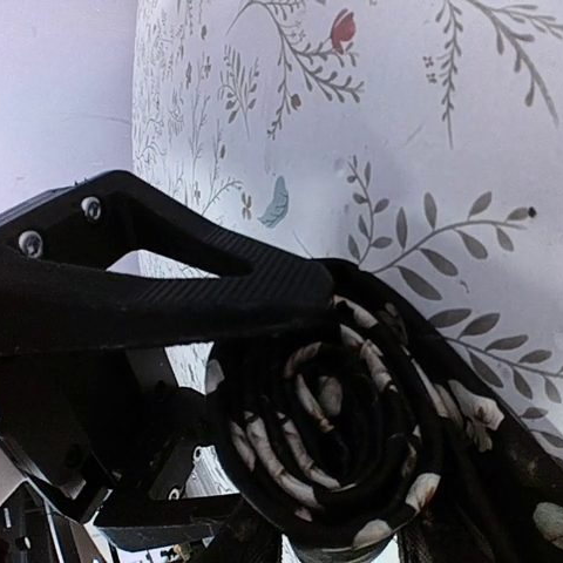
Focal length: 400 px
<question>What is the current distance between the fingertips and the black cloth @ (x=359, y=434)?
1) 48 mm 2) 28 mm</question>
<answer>2</answer>
